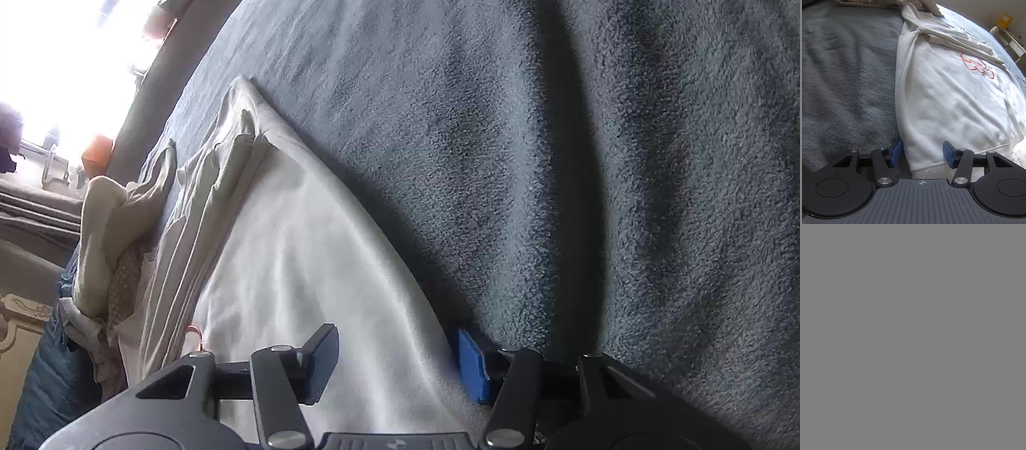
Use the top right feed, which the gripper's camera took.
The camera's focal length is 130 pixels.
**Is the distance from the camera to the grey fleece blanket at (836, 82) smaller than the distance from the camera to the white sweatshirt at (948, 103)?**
Yes

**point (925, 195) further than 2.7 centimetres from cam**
Yes

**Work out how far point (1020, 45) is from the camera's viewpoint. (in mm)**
About 1038 millimetres

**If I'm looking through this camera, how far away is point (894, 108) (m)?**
About 0.170 metres

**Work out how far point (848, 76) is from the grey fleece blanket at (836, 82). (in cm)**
About 2.1 centimetres

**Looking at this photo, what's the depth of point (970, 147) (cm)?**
About 17.2 centimetres

